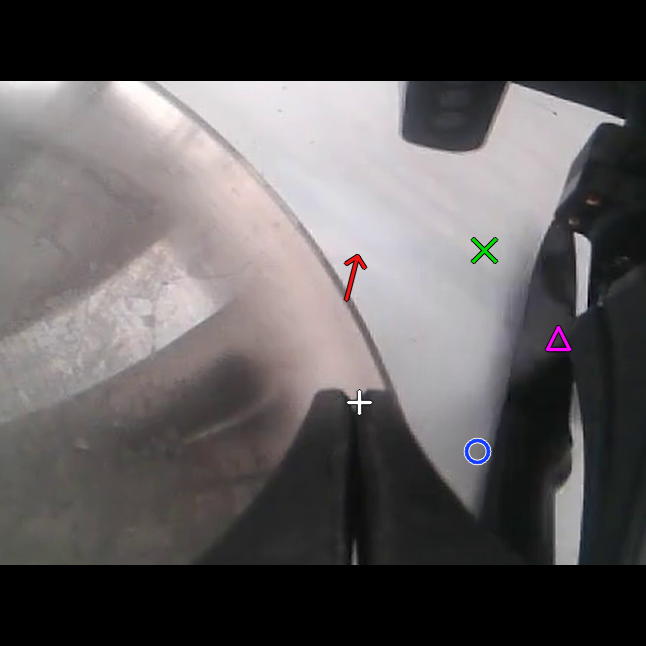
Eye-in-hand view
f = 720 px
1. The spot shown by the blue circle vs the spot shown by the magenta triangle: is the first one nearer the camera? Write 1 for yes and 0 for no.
1
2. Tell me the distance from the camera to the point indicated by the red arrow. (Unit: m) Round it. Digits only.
0.21
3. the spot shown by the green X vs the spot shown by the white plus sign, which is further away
spot shown by the green X
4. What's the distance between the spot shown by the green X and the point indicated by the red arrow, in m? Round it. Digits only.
0.06
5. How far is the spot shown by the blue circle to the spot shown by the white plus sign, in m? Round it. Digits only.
0.08
